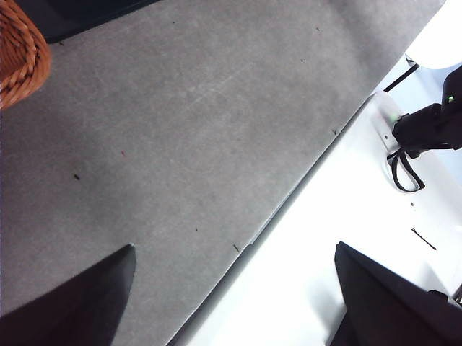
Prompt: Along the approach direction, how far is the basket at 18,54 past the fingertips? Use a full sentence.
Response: Along the tool axis, the basket at 18,54 sits beyond the tool tip by 12.9 centimetres.

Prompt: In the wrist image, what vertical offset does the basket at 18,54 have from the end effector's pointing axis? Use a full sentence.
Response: Seen from the wrist camera, the basket at 18,54 sits off the gripper axis vertically, at 6.9 centimetres up.

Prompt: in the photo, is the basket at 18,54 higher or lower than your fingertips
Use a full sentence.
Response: The basket at 18,54 is higher in the photo.

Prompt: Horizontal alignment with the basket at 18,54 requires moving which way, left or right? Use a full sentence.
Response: For alignment with the basket at 18,54, the direction of travel is left.

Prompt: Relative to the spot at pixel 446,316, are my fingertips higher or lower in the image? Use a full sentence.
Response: The fingertips are higher in the image.

